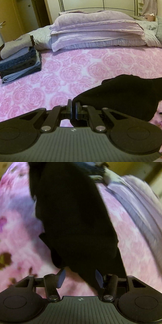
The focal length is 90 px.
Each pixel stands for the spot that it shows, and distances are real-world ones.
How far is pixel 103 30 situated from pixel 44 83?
21.58 inches

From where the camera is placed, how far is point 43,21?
246.2 centimetres

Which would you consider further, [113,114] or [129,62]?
[129,62]

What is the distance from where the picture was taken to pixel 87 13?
0.555 m

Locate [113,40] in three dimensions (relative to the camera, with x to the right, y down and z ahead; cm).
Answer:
(25.8, -30.8, 62.2)

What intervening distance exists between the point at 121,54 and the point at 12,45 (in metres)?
0.743

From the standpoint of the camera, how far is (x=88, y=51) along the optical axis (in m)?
0.653

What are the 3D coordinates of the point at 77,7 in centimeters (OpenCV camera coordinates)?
(-3.4, -160.8, 154.1)

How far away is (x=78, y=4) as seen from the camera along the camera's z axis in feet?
4.875

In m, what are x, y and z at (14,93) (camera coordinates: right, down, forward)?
(-0.376, 0.075, 0.422)

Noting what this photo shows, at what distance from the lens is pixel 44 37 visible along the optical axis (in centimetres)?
65.5

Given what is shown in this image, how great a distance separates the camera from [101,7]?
1550 millimetres

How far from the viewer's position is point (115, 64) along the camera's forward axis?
1.744ft

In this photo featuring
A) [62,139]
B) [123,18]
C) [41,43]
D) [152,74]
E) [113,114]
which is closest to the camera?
[62,139]

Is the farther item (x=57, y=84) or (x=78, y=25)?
(x=78, y=25)

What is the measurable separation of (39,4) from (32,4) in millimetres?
274

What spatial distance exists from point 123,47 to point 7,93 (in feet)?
2.940

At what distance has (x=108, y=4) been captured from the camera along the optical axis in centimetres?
145.9

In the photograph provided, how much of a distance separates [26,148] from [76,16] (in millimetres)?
730

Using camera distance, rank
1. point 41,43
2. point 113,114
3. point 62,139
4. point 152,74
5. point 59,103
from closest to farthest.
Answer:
point 62,139 → point 113,114 → point 59,103 → point 152,74 → point 41,43

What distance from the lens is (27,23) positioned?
2181 mm

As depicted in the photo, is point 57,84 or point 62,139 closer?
point 62,139

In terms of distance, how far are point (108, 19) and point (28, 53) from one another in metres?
0.601
